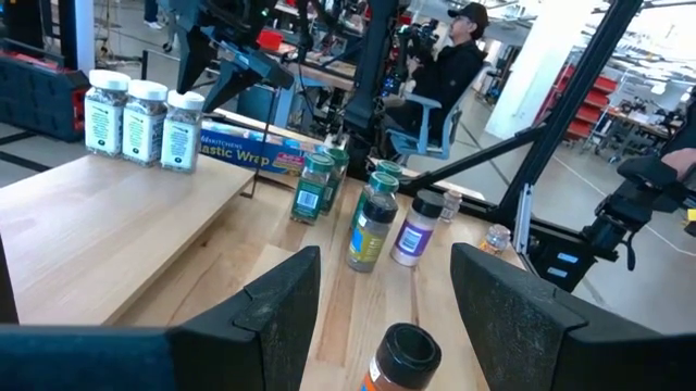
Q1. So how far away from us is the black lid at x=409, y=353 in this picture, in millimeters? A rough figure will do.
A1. The black lid at x=409, y=353 sits about 256 millimeters away.

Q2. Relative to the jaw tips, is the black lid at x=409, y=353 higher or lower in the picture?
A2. In the picture, the black lid at x=409, y=353 appears lower than the jaw tips.

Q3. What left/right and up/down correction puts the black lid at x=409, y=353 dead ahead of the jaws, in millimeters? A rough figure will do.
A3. 33 millimeters right and 139 millimeters down in the end effector's frame.

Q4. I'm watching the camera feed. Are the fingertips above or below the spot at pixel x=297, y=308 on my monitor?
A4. In the picture, the fingertips are above the spot at pixel x=297, y=308.

